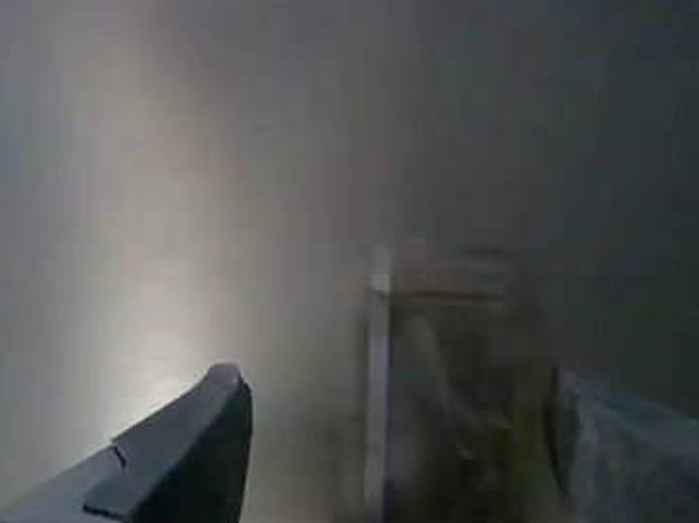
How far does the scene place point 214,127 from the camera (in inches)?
7.73

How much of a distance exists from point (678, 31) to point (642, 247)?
7.1 cm

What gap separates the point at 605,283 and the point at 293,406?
0.324 feet

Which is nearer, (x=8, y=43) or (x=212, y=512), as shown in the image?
(x=212, y=512)

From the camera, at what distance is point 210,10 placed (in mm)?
204

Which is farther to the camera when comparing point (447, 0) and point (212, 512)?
point (447, 0)

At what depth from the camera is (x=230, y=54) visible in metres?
0.20

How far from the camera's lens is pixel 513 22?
201mm

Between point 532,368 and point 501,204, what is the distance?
50mm

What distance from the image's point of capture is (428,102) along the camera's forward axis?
0.20 m

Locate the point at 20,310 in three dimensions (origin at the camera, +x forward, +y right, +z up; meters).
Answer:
(0.186, -0.100, -0.015)

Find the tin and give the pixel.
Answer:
[445,416]

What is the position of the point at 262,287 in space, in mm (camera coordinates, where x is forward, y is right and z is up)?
(186, -26, -8)

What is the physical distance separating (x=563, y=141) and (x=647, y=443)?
136 mm

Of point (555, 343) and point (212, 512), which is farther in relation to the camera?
point (555, 343)

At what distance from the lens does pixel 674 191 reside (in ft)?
0.62

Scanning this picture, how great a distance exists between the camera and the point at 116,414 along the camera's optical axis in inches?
7.08

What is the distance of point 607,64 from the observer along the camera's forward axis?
0.651ft
